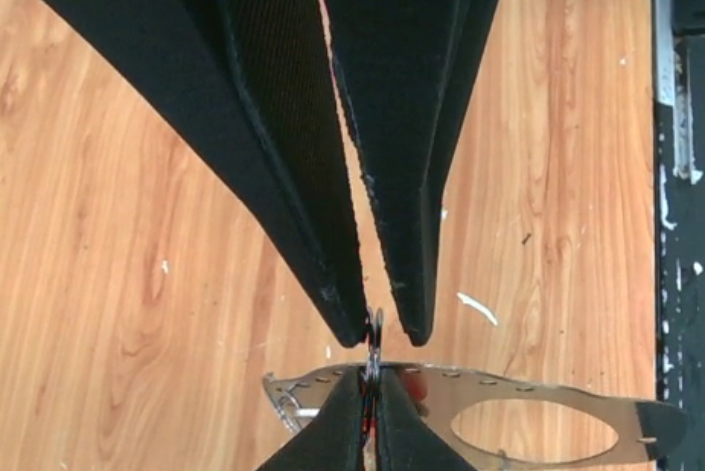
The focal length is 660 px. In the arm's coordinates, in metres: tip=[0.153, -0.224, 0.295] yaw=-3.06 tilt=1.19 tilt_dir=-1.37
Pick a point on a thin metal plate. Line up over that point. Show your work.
Thin metal plate: at (649, 422)
Going straight down, the gripper lands at: (499, 454)
Gap right in the image ≈ 0.089 m
Gap up in the image ≈ 0.017 m
Image right, in the arm's axes = (cos(yaw), sin(yaw)) = (cos(-3.06), sin(-3.06)) = (-0.997, -0.082)
Image up, in the arm's axes = (-sin(yaw), cos(yaw)) = (0.082, -0.997)
Move = gap right * image right + gap up * image up = 0.089 * (-0.997, -0.082) + 0.017 * (0.082, -0.997) = (-0.087, -0.024) m
Target = tip + move = (0.153, -0.224) + (-0.087, -0.024) = (0.066, -0.248) m
Length of the move = sqrt((-0.087)^2 + (-0.024)^2) = 0.090 m
Lined up to begin with (within 0.02 m)? 0.090 >= 0.02, so no
